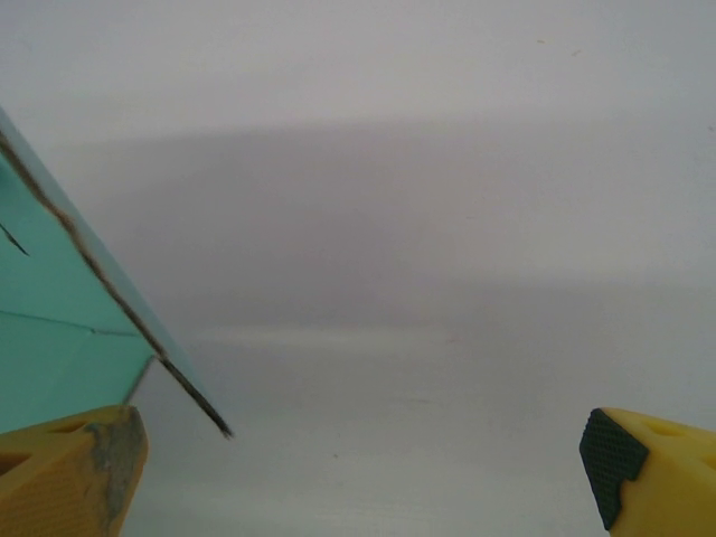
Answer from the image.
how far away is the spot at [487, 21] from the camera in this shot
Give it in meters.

About 0.351 m.

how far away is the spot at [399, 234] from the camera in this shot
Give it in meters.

About 0.276 m.

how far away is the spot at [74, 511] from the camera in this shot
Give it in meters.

About 0.074 m.

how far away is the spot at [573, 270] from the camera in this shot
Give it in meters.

About 0.241 m.

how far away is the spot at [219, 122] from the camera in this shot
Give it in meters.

About 0.367 m.

